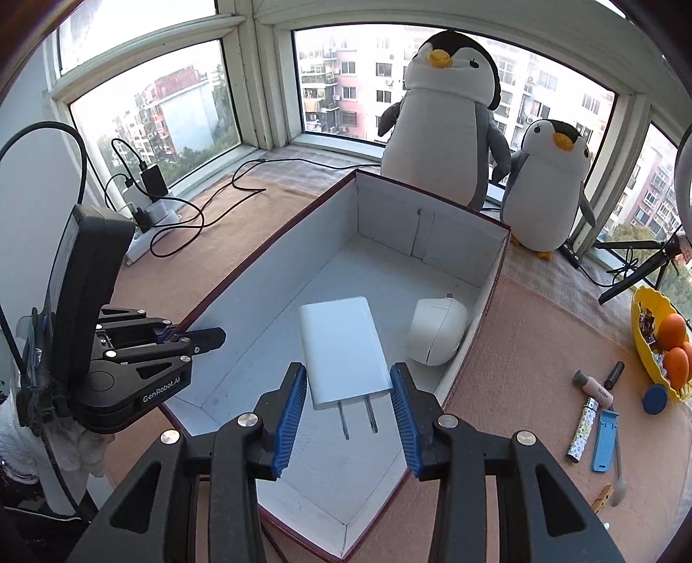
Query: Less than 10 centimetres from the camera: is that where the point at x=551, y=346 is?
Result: no
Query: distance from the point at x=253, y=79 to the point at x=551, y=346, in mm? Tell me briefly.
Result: The Euclidean distance from the point at x=253, y=79 to the point at x=551, y=346 measures 735 millimetres.
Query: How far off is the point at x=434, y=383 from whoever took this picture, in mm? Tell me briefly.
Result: The point at x=434, y=383 is at a depth of 244 millimetres.
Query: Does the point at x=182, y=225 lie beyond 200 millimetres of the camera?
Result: yes
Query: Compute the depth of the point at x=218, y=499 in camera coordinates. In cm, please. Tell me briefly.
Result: The camera sees the point at x=218, y=499 at a depth of 4.5 centimetres.
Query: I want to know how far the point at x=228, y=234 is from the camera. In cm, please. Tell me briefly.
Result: The estimated depth of the point at x=228, y=234 from the camera is 38.4 centimetres.
